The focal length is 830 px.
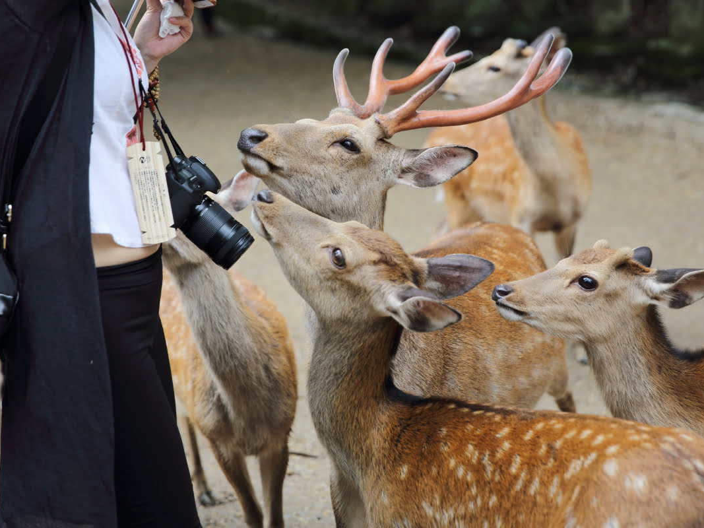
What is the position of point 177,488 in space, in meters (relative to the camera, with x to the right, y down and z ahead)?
(-0.46, 0.59, 2.18)

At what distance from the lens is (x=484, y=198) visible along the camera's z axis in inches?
213

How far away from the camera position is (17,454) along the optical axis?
6.48ft

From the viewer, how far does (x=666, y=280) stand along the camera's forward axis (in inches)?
99.6

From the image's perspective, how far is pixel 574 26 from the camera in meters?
10.6

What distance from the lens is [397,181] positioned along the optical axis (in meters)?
2.98

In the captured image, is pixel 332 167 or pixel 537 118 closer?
pixel 332 167

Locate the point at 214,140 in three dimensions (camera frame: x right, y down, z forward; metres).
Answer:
(-1.38, -1.24, 8.41)

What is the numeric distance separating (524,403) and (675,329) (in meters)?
2.16

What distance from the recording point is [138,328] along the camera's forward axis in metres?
2.07

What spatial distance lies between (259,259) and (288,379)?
118 inches

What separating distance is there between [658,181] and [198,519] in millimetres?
6019

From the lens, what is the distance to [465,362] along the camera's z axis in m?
2.92

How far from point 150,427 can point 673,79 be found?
8.54 m

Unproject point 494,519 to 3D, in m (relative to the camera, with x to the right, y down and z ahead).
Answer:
(0.35, 0.63, 2.05)

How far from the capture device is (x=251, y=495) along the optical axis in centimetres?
319

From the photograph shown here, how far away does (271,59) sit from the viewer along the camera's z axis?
1131 cm

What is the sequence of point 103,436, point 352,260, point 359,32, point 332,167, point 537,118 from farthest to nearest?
point 359,32
point 537,118
point 332,167
point 352,260
point 103,436

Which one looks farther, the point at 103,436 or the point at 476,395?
the point at 476,395

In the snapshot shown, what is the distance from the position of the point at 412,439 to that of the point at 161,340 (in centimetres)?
75

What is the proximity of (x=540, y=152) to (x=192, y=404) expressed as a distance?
2707 millimetres

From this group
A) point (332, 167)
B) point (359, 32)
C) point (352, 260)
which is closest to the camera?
point (352, 260)

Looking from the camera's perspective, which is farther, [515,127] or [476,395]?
[515,127]
